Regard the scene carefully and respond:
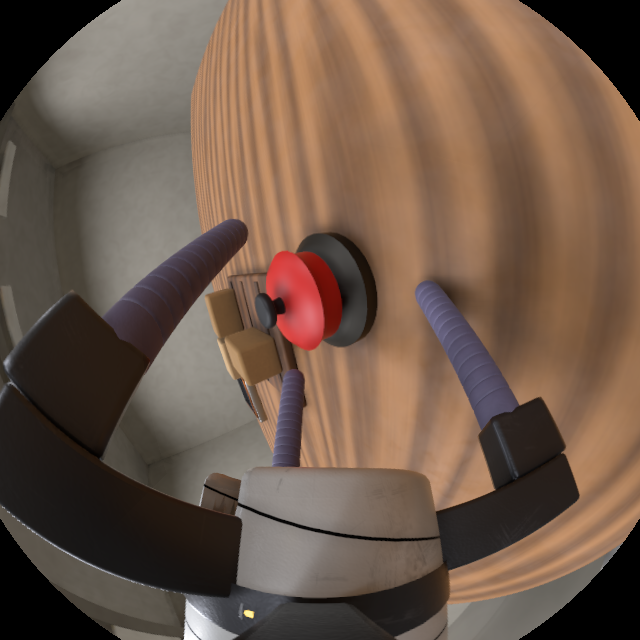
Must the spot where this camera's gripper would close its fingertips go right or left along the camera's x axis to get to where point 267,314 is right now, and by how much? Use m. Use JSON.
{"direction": "left", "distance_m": 0.037}

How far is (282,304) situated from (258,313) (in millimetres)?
21

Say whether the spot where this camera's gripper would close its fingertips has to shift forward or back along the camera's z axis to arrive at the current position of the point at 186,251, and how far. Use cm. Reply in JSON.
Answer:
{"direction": "back", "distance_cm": 7.9}

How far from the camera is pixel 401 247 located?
133mm

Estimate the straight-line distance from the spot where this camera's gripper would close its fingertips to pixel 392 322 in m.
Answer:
0.06

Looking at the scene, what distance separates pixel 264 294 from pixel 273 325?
0.02 metres

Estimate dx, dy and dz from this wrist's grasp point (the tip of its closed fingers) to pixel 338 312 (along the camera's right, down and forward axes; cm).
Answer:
(1.3, 0.4, 2.4)

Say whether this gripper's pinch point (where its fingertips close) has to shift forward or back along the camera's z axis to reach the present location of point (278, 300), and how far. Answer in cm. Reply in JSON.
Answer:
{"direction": "forward", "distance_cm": 3.1}

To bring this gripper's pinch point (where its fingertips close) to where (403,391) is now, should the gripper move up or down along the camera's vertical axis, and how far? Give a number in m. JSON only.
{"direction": "down", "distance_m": 0.068}

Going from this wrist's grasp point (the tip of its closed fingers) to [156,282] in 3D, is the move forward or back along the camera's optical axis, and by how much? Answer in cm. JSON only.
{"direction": "back", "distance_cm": 9.4}

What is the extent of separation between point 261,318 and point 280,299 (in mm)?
21

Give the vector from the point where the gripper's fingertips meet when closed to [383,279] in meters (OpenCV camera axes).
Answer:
(0.045, -0.019, 0.014)

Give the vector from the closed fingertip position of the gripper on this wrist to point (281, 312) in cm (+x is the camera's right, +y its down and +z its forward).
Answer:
(-3.0, 0.4, 3.2)

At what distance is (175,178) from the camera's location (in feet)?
13.48

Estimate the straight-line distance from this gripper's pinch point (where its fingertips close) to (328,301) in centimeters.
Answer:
1.7

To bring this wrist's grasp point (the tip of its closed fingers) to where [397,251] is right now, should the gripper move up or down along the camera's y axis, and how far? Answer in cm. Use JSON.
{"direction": "up", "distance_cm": 3.5}

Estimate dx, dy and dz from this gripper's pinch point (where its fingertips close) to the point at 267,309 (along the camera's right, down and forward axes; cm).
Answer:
(-3.7, 0.2, 1.7)

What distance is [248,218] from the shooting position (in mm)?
317

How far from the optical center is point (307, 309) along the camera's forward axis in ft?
0.50

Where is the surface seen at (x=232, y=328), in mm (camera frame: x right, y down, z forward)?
(-178, 17, 439)
